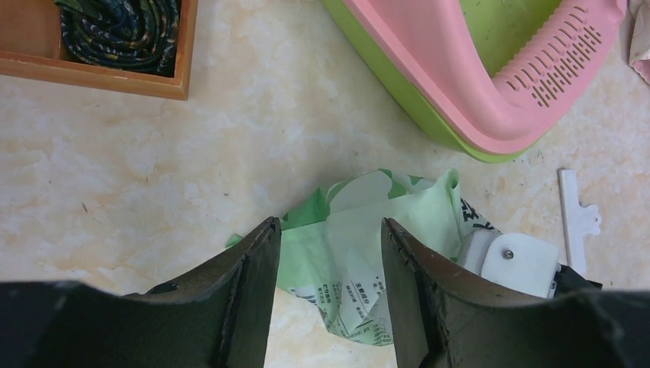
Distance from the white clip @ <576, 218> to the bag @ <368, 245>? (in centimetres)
38.6cm.
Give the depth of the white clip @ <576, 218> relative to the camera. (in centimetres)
45.9cm.
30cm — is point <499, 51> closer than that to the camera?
No.
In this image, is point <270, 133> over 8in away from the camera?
Yes.
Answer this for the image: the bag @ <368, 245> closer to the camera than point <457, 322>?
No.
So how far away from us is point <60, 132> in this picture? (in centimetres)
28.7cm.
